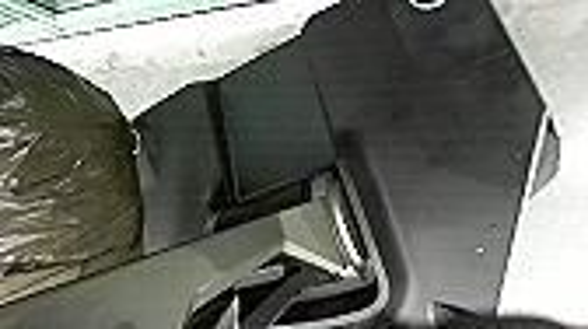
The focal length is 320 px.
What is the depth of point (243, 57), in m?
0.792
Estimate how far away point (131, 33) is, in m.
0.958
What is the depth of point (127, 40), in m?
0.963
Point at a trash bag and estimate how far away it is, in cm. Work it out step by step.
Location: (71, 208)
Edges: (71, 75), (71, 260)
Size in the image = 260 - 75 = 185 px
Physical size ≈ 19.5 cm
Depth = focal length · physical size / size in the image = 320 · 19.5 / 185 = 33.7 cm
